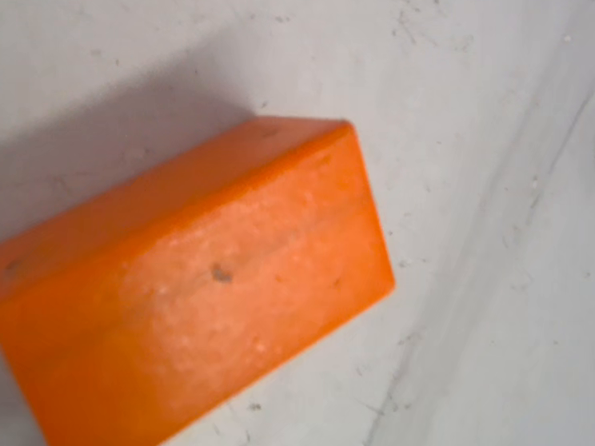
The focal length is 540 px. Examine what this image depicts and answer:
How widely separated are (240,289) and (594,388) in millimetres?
154

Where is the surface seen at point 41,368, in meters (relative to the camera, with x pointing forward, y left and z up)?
(0.067, 0.034, -0.018)

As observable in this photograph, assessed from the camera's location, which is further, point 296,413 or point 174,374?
point 296,413

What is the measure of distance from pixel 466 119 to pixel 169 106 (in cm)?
7.9

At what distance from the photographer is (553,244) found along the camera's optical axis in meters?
0.171

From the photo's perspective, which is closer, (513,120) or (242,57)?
(242,57)

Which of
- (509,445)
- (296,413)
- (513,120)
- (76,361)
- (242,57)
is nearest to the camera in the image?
(76,361)

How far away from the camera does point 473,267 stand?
0.507 ft

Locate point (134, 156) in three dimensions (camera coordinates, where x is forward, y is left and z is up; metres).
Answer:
(0.097, 0.031, 0.012)

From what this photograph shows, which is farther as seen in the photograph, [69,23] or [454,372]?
[454,372]

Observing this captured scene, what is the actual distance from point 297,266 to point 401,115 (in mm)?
59

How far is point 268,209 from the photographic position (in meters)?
0.081

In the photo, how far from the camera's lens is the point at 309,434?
0.441 feet

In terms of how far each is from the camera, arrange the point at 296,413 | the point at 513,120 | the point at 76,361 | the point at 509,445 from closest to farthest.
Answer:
the point at 76,361 < the point at 296,413 < the point at 513,120 < the point at 509,445

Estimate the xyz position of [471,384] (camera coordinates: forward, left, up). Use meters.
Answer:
(0.163, -0.044, -0.040)

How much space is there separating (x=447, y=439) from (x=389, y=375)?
1.17 inches

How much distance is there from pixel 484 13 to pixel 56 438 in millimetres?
128

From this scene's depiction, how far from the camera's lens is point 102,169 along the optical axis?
3.71 inches

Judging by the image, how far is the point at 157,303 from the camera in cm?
7.5

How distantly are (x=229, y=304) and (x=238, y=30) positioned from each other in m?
0.053

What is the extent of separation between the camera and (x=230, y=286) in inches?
3.17

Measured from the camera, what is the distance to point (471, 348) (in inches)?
6.31

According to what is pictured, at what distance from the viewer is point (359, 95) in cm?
12.4
